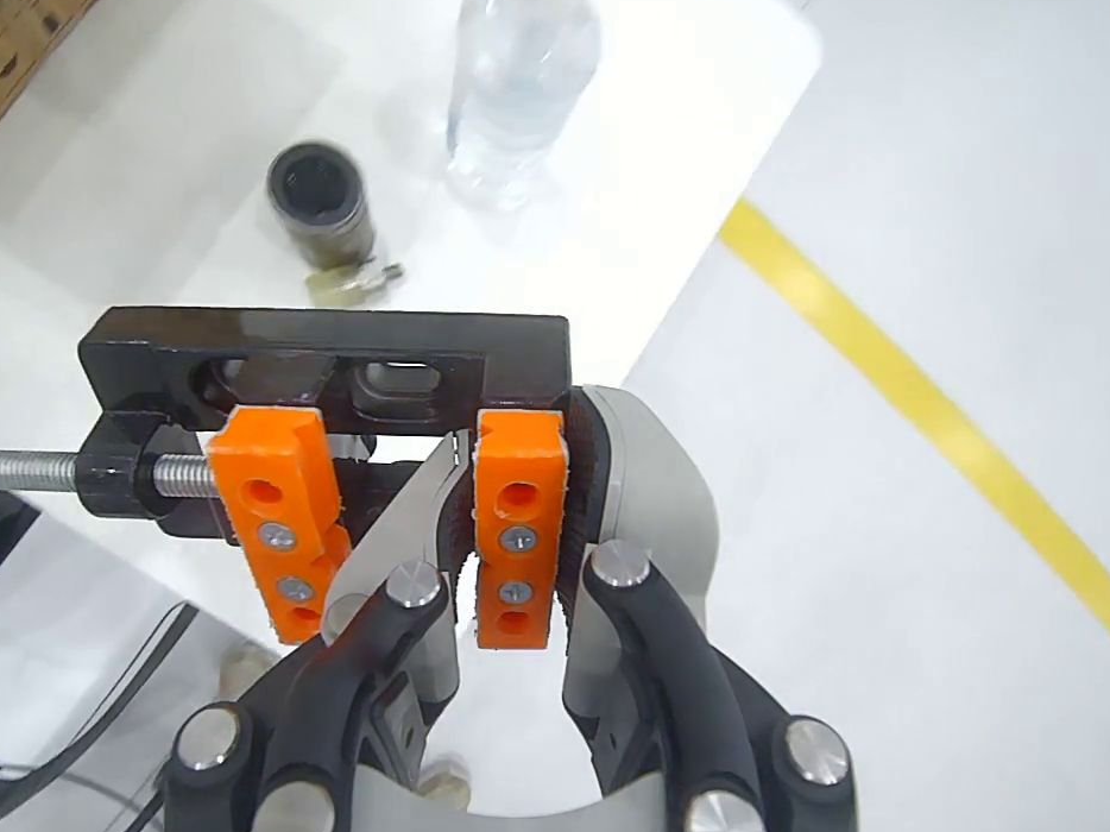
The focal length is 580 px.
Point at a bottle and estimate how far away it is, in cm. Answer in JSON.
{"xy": [527, 36], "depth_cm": 24.6}
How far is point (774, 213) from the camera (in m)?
1.117
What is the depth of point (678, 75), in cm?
42.3
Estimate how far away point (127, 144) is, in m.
0.367
